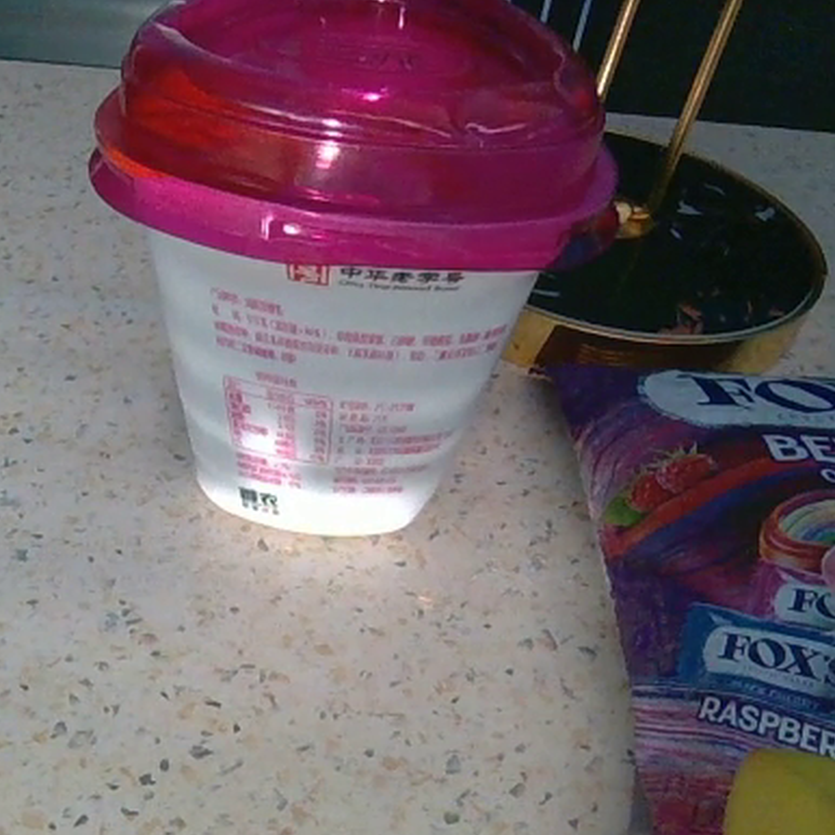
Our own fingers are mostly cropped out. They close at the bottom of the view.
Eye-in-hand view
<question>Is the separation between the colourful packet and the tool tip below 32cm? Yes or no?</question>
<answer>yes</answer>
